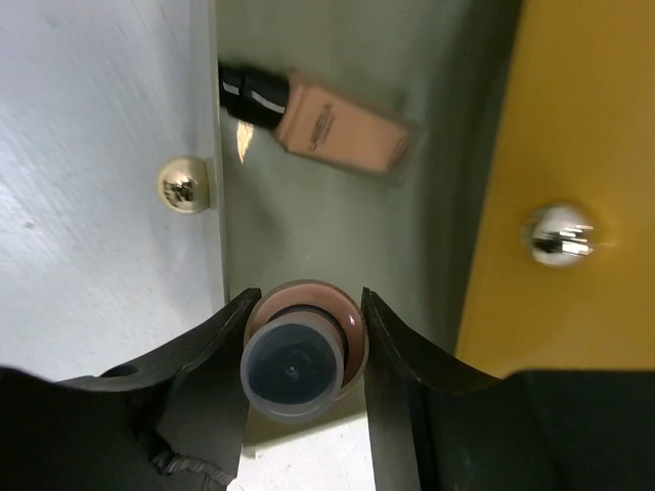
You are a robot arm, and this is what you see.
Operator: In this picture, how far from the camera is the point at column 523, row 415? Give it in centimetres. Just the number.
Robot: 3.2
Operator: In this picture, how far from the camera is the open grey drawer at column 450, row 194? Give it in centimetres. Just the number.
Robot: 20.8
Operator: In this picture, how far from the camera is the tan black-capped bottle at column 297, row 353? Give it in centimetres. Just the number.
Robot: 9.5
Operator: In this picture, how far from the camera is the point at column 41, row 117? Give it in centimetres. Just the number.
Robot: 16.1
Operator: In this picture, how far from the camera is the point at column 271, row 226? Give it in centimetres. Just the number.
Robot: 22.0
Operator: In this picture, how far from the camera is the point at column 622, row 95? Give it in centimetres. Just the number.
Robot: 11.0
